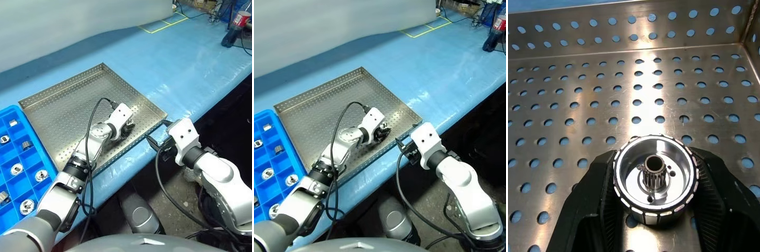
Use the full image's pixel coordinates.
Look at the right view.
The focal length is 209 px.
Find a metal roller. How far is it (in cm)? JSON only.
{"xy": [656, 178], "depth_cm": 8.7}
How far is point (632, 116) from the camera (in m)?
0.14
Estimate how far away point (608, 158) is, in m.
0.10
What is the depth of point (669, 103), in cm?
14.8
